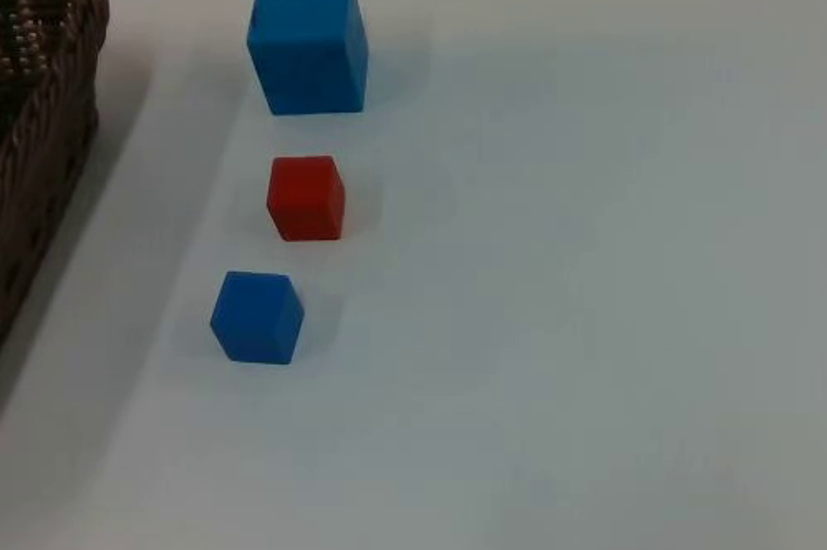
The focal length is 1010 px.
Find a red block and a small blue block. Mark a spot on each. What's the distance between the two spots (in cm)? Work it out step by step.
Red block: at (307, 194), depth ≈ 47.9 cm
Small blue block: at (256, 322), depth ≈ 44.1 cm
Offset in the image plane ≈ 6.4 cm
Depth offset = 47.9 - 44.1 = 3.8 cm
Total distance = √(offset in the image plane² + depth offset²) = √(6.4² + 3.8²) = 7.4 cm
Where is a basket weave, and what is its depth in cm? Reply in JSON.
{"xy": [53, 12], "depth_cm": 49.8}
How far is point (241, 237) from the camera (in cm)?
50.5
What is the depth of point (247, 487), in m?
0.431
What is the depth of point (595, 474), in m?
0.425
